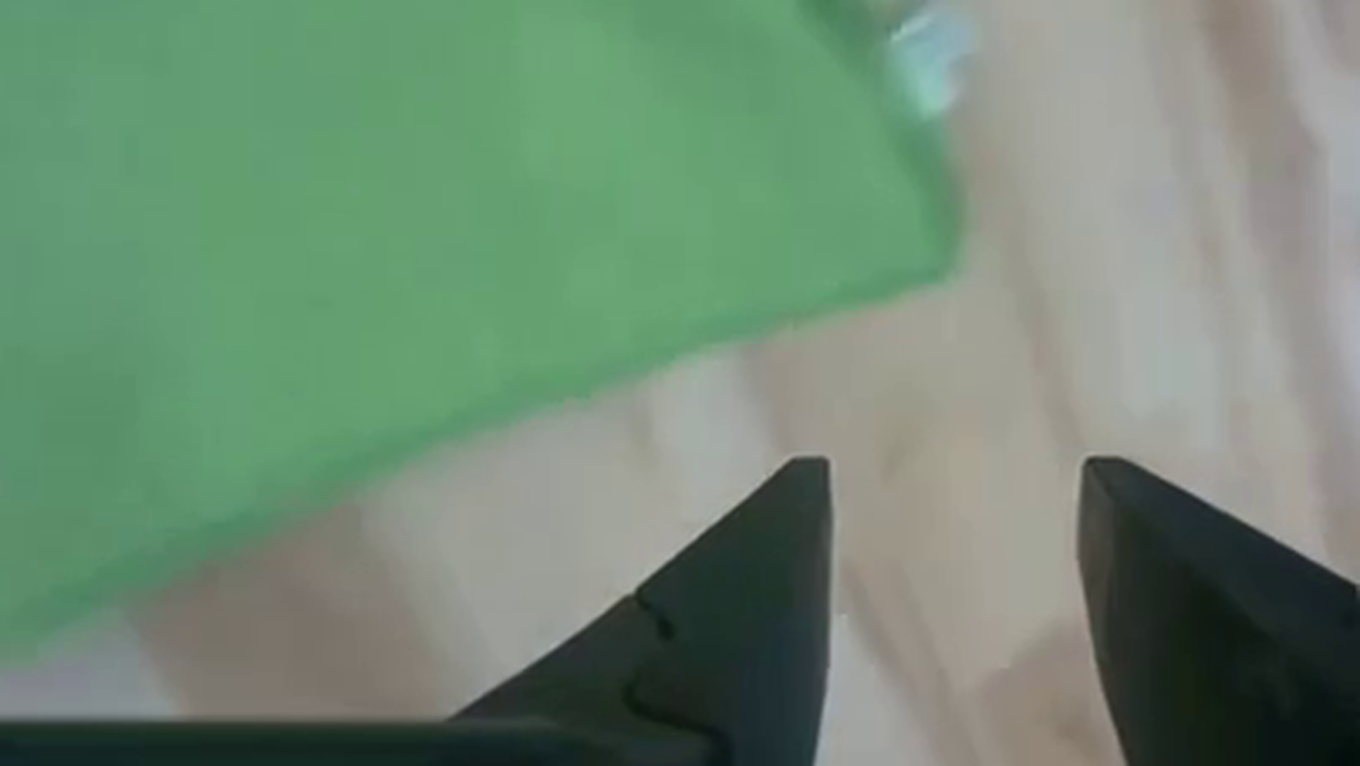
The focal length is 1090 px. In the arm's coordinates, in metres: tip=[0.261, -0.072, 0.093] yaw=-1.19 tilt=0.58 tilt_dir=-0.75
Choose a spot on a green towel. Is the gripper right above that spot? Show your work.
Green towel: pixel (342, 106)
Where the gripper would land: (592, 340)
Gap right in the picture: about -0.042 m
Gap up in the picture: about 0.043 m
Picture right, in the arm's axes = (cos(yaw), sin(yaw)) = (cos(-1.19), sin(-1.19)) = (0.372, -0.928)
Picture up, in the arm's axes = (-sin(yaw), cos(yaw)) = (0.928, 0.372)
Move = gap right * picture right + gap up * picture up = -0.042 * (0.372, -0.928) + 0.043 * (0.928, 0.372) = (0.024, 0.055) m
Goal = tip + move = (0.261, -0.072) + (0.024, 0.055) = (0.285, -0.017) m
Distance to move = sqrt(0.024^2 + 0.055^2) = 0.060 m
Lined up (within 0.02 m)? 0.060 >= 0.02, so no
